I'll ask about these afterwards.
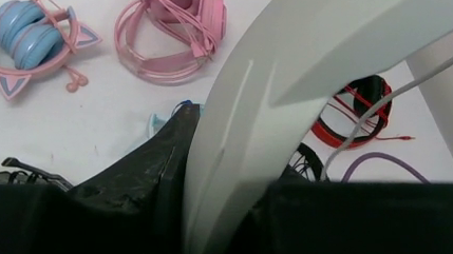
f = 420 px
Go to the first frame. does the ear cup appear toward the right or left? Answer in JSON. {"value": "left"}
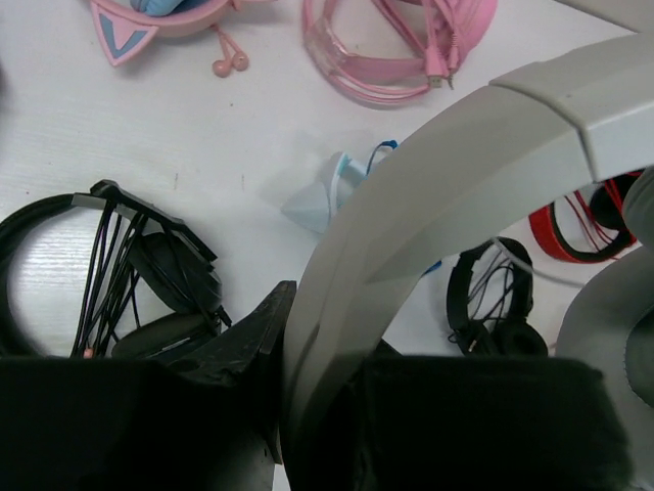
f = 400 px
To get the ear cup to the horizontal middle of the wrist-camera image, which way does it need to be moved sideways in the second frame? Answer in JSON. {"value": "right"}
